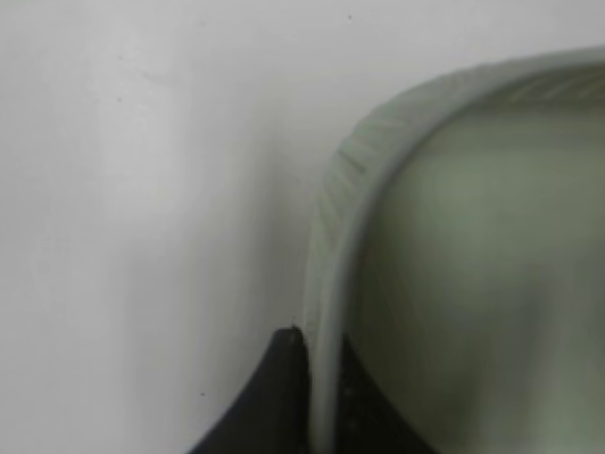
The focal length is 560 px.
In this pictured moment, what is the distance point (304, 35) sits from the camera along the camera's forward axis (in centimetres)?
21.2

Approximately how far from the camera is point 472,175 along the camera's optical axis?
185 mm

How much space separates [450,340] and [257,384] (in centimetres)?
11.8

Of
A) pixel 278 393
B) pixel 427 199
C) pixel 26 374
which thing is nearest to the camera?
pixel 278 393

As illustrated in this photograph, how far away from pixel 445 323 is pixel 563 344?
48 mm

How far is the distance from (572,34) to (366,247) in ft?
0.41

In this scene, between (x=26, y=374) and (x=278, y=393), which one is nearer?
(x=278, y=393)

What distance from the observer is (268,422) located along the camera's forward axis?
0.269 feet

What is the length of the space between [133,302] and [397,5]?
6.05 inches

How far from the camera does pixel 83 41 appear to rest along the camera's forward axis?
0.20m

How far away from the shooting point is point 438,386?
0.20 metres

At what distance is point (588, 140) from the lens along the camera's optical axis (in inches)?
7.53

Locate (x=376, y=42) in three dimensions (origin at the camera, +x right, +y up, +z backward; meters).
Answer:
(0.028, 0.070, -0.213)

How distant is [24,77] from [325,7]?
4.42 inches

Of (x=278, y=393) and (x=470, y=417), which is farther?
(x=470, y=417)

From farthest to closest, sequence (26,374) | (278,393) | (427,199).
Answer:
(26,374), (427,199), (278,393)

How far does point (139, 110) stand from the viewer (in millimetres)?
210

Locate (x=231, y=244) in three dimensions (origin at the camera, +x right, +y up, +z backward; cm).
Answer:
(-2.9, -0.7, -22.6)

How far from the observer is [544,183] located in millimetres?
191

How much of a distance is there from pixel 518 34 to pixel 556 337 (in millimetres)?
115

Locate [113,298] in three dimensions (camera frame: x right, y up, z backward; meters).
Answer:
(-0.075, -0.028, -0.222)

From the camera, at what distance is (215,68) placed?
21.1 cm
